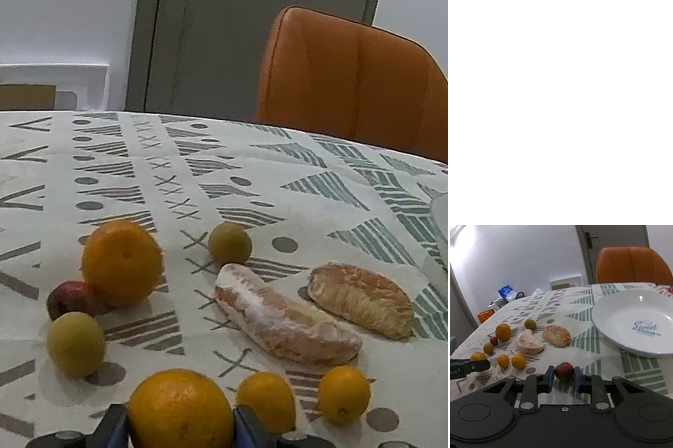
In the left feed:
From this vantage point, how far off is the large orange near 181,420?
12.0 centimeters.
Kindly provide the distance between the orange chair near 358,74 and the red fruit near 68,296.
78.1 centimeters.
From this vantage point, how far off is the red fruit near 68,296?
20.5 centimeters.
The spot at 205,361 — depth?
21.2 centimeters.
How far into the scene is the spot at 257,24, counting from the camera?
162.9 centimeters.
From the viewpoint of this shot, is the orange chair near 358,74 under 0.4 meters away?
No.
